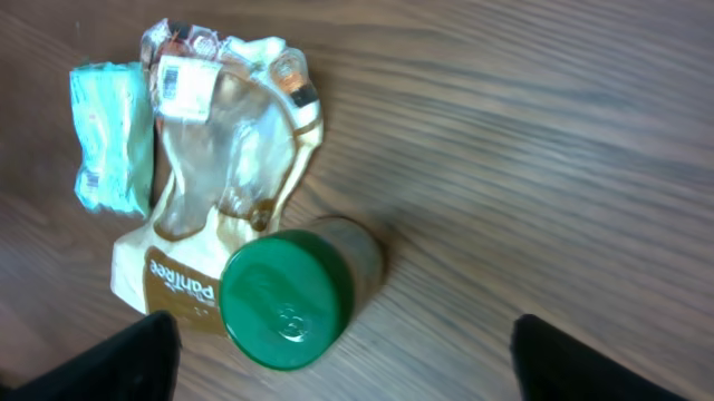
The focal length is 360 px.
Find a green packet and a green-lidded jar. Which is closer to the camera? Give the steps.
Green packet: pixel (113, 113), depth ≈ 27.5 cm
Green-lidded jar: pixel (301, 279), depth ≈ 16.3 cm
Comparison: 16.3 < 27.5
Closer to the camera: green-lidded jar
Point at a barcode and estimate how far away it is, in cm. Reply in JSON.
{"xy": [172, 70], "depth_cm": 24.5}
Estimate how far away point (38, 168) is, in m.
0.35
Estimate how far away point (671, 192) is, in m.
0.19
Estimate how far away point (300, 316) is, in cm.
16.5
